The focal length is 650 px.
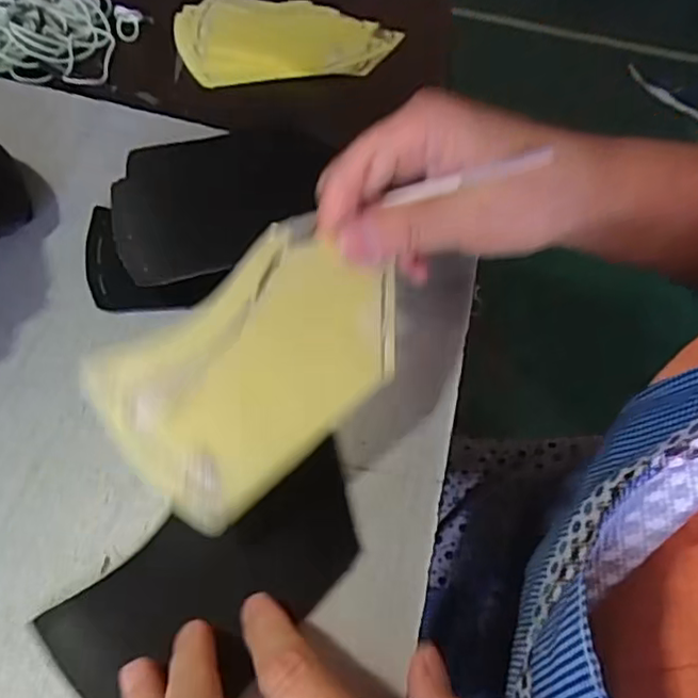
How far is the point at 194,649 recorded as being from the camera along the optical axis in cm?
21.1

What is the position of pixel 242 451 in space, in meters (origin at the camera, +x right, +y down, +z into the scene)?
(-0.041, 0.039, 0.245)

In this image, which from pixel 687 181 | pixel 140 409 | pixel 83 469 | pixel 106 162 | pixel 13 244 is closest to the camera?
pixel 140 409

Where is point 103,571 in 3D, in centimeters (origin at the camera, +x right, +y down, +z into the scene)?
(-9.6, 8.8, 24.5)

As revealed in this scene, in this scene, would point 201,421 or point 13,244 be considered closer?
point 201,421

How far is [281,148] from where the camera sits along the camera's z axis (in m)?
0.394

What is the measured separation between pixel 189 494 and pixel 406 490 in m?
0.095

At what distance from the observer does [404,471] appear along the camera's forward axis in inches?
11.23

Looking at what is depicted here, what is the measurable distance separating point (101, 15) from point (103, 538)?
0.424m

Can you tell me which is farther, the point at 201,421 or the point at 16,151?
the point at 16,151

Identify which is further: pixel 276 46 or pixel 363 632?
pixel 276 46

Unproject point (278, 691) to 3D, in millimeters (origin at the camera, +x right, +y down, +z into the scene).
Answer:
(-21, 102, 187)

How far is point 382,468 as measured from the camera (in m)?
0.285

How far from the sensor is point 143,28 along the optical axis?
0.506 metres

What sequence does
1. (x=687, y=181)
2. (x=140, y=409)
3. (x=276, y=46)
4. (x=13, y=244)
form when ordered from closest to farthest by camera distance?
(x=140, y=409) < (x=687, y=181) < (x=13, y=244) < (x=276, y=46)

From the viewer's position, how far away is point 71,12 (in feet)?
1.624

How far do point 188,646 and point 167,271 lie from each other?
17.6cm

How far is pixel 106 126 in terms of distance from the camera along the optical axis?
1.350 feet

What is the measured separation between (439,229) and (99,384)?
0.149 m

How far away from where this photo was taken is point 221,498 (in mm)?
239

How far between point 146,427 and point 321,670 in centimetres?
10.5

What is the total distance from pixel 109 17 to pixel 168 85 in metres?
0.101

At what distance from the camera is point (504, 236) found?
0.919ft
